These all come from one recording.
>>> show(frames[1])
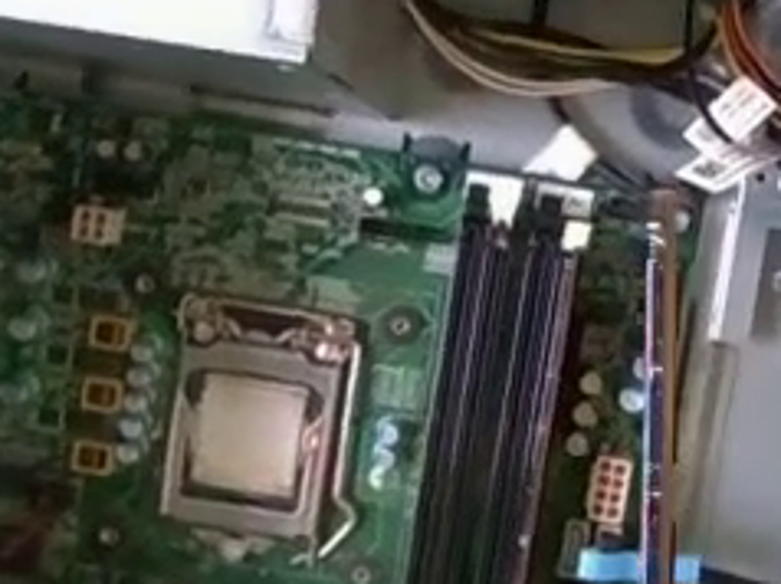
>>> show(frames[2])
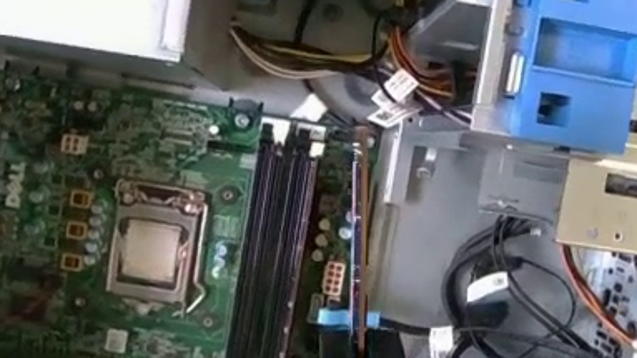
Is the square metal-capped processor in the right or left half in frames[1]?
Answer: Left
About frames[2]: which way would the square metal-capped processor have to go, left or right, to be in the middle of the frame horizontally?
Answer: Right
